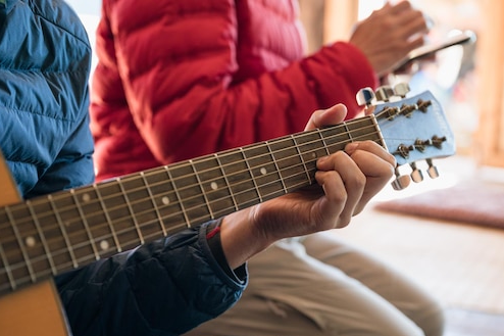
Length of the straight line joining the point at <195, 29> and the guitar headstock seen at <410, 129>? Give it in metres. No need to be exact. Tell me briefly.
Somewhere around 0.36 m.
how far away is the guitar headstock from the camera in this shot
Give it in metres. No need to be exact. Tell me briefly.
1.11 m from the camera.
depth from camera for the point at <42, 27>
Give it in metres. No need to be exact. Tell me briefly.
Depth: 1.07 m.
At what distance from the camera does the point at <108, 69> appear? Give it in metres. No need to be exact. Tell me briefly.
The point at <108, 69> sits about 1.40 m away.
The point at <54, 259> nearer to the lens than the point at <195, 29>?
Yes
